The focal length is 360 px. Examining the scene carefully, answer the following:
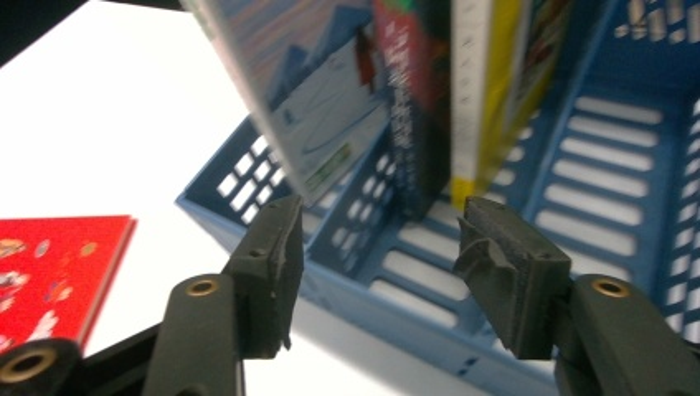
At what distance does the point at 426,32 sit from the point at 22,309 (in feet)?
1.101

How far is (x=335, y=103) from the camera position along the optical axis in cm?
24.4

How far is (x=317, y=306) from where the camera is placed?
0.240 meters

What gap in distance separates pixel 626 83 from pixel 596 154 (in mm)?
67

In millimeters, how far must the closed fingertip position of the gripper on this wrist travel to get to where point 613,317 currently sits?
65

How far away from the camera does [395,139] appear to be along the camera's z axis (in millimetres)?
187

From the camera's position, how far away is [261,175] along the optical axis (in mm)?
253

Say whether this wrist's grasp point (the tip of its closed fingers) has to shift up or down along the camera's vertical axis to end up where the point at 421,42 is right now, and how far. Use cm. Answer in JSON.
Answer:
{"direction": "up", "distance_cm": 6.9}

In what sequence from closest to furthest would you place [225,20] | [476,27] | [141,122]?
[476,27] → [225,20] → [141,122]

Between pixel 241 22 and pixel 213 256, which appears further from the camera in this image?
pixel 213 256

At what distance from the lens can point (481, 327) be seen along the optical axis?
0.690 feet

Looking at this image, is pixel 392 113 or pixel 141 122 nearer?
pixel 392 113

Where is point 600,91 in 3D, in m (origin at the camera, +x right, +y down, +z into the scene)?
(0.205, -0.087, 0.291)

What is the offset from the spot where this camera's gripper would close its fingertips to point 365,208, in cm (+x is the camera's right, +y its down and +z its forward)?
(0.1, 0.0, 10.1)

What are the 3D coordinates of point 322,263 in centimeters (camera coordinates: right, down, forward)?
(-1.4, 3.4, 18.6)

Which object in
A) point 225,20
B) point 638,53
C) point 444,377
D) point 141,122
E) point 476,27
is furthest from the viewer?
point 141,122

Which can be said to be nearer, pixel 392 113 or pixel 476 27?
pixel 476 27

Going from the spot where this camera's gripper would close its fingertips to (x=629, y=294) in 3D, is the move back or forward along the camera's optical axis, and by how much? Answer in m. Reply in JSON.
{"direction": "back", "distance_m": 0.048}

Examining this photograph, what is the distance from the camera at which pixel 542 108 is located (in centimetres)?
29.6

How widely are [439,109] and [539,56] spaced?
3.65 inches

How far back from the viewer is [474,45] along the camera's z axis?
0.147m

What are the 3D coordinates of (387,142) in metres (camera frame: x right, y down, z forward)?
(0.022, -0.032, 0.207)

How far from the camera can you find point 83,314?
256 mm

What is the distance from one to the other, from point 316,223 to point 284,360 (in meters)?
0.097

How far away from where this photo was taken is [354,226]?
0.207 m

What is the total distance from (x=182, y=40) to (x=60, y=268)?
12.01 inches

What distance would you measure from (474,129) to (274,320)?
5.98 inches
